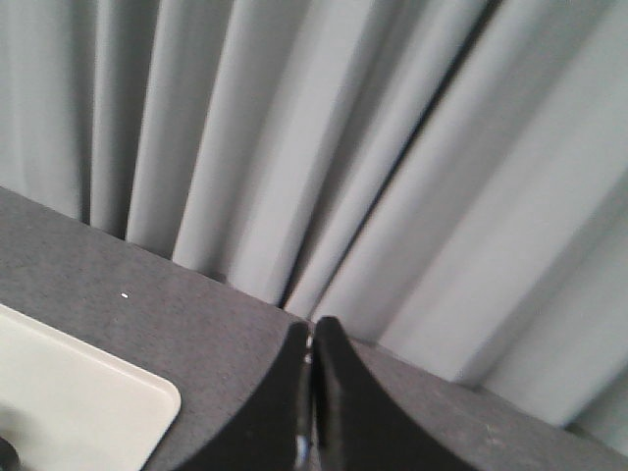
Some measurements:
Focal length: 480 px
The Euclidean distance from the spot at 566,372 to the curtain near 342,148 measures 17.7 in.
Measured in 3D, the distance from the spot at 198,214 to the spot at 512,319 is 18.2 in.
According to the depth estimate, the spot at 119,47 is 24.7 in from the camera.
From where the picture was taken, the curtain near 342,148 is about 24.5 in away.
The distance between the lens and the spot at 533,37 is 19.7 in.
